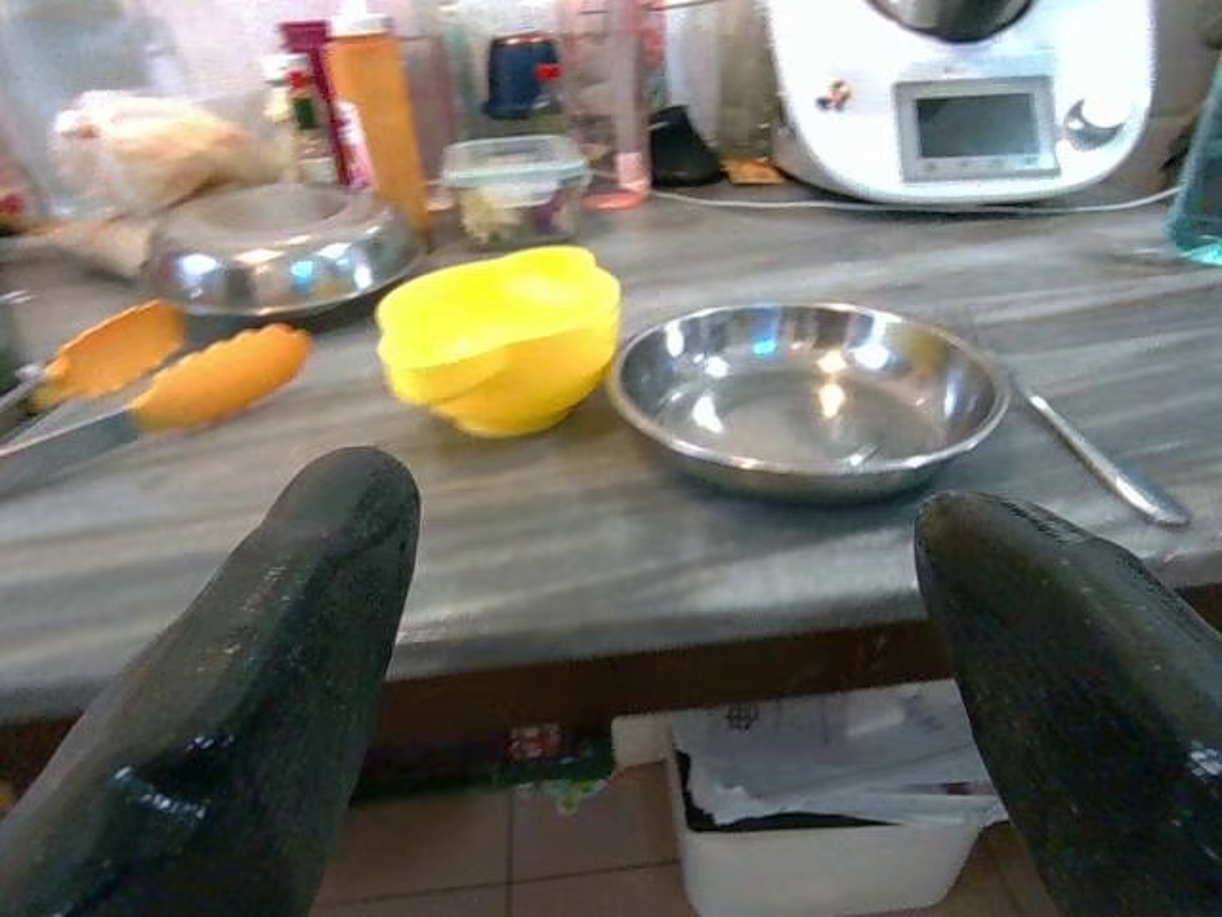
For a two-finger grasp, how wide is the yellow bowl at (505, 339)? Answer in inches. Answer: 4.1
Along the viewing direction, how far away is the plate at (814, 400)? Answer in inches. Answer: 13.9
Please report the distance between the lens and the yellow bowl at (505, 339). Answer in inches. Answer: 11.8
